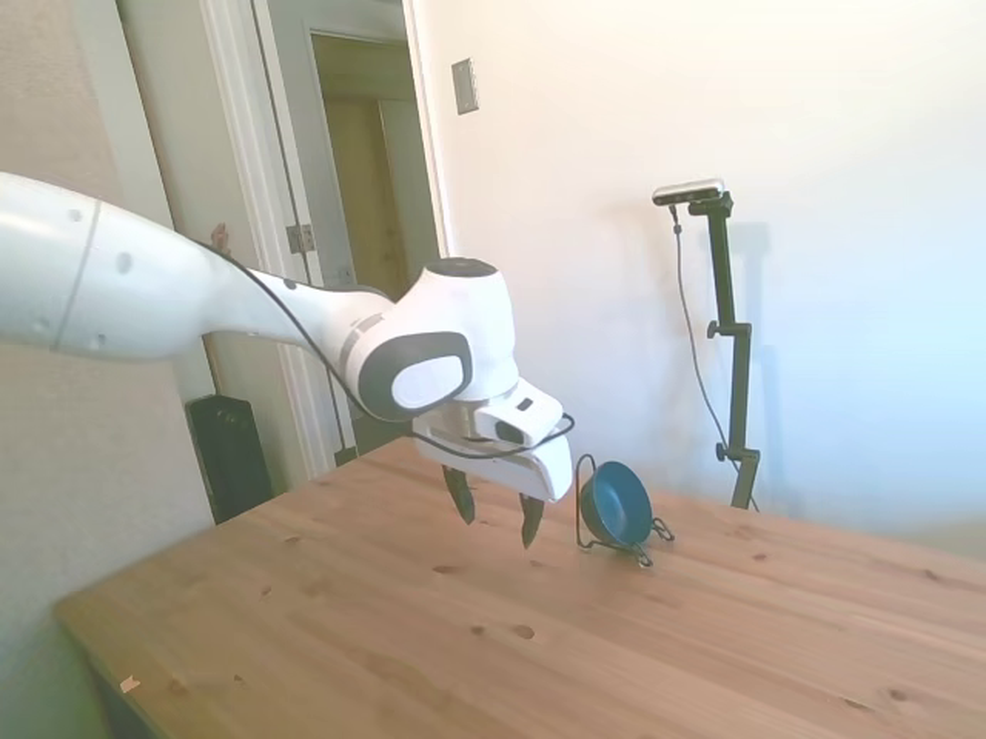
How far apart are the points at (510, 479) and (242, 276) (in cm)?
34.0
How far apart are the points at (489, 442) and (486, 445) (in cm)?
0.8
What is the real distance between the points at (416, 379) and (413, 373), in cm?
0.7
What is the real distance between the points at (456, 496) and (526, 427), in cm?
19.6
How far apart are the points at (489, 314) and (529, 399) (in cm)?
11.0
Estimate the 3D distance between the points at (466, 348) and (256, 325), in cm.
19.8
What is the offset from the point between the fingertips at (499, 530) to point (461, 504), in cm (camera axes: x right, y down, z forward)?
-4.8, -3.2, 0.1
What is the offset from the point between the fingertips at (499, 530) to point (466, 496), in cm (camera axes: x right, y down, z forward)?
-4.2, -4.3, -0.4
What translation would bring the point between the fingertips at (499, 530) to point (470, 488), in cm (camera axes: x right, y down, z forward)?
-3.6, -5.1, 0.1
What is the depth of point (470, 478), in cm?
75.0
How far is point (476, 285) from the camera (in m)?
0.563
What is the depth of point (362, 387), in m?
0.539
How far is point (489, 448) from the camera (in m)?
0.668
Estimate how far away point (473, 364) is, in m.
0.588
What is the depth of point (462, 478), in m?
0.736
